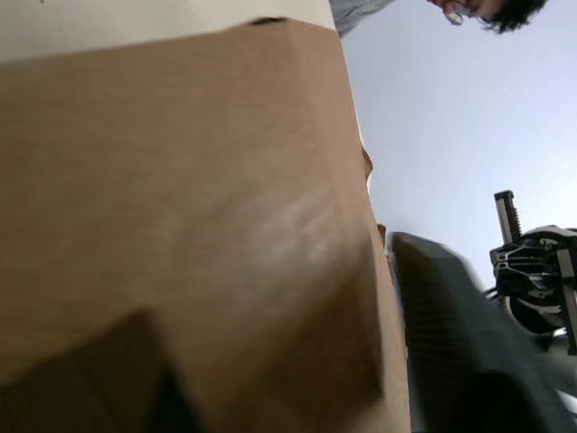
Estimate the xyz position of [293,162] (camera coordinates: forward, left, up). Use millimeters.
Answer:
(64, -1, 8)

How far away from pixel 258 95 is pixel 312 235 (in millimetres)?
23

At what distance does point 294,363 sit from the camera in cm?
6.1

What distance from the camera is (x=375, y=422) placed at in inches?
2.73

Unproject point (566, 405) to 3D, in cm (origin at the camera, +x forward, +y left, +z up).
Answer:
(5.2, -3.6, -2.5)

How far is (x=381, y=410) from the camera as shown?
70mm

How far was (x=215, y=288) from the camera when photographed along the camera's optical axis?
2.27 inches

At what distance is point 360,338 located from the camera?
0.067m

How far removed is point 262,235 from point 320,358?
0.84 inches

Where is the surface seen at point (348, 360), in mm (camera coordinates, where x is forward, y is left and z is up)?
(66, -10, -23)

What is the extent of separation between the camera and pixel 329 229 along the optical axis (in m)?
0.067

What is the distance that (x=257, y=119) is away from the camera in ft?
0.201

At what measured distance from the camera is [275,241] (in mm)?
61

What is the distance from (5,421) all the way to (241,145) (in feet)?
0.180

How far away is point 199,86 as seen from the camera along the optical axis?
58mm

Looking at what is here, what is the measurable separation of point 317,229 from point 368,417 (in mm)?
33
